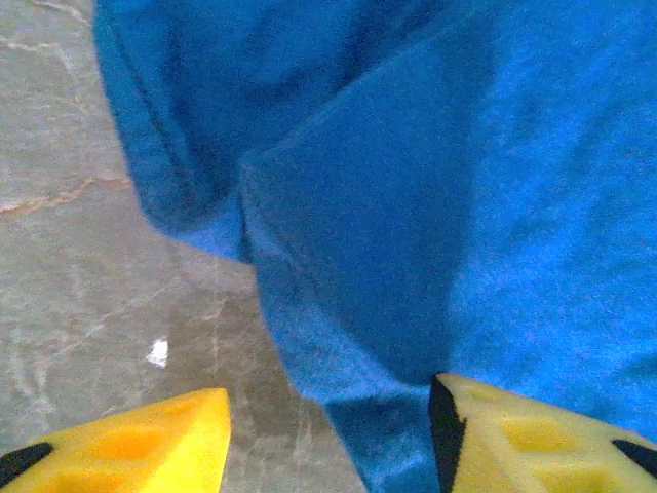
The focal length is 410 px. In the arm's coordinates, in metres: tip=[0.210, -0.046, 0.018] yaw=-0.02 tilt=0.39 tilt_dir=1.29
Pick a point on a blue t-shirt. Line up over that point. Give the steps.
Blue t-shirt: at (494, 205)
Going straight down, the gripper lands at: (327, 393)
Error right in the image ≈ 0.040 m
Error up in the image ≈ 0.044 m
Image right, in the arm's axes = (cos(yaw), sin(yaw)) = (cos(-0.02), sin(-0.02)) = (1.000, -0.020)
Image up, in the arm's axes = (-sin(yaw), cos(yaw)) = (0.020, 1.000)
Move = error right × image right + error up × image up = 0.040 × (1.000, -0.020) + 0.044 × (0.020, 1.000) = (0.041, 0.043) m
New position = tip + move = (0.210, -0.046) + (0.041, 0.043) = (0.251, -0.003) m
Length of the move = √(0.041² + 0.043²) = 0.059 m
Lined up before moving (within 0.02 m)? 0.059 ≥ 0.02, so no
